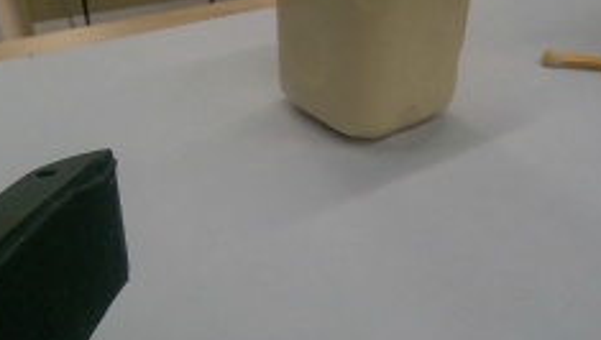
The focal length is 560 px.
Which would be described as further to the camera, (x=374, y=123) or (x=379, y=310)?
(x=374, y=123)

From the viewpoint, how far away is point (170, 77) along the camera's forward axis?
1.224 feet

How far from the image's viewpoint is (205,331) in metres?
0.20

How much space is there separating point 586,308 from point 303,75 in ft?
0.59

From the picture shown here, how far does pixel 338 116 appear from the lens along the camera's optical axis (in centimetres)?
29.1

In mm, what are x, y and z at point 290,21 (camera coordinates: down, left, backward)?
(-78, 5, -294)

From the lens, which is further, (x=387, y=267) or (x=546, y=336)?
(x=387, y=267)

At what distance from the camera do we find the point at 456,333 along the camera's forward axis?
0.634 ft

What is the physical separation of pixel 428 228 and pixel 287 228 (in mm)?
61

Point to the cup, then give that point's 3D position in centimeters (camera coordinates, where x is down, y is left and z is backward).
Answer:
[374, 16], at (-7.1, -3.5, -25.3)

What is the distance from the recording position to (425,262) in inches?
8.80

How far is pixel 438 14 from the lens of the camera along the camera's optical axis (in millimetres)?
270

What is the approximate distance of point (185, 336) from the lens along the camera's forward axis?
19.5 cm

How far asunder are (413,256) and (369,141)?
0.09 metres

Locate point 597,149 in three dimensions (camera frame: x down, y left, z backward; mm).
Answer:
(-11, -164, -295)

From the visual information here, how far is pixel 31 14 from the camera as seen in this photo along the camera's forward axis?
1518 mm

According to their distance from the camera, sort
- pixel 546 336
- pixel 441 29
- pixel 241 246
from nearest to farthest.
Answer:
pixel 546 336 → pixel 241 246 → pixel 441 29

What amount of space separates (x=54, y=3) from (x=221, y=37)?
1293mm
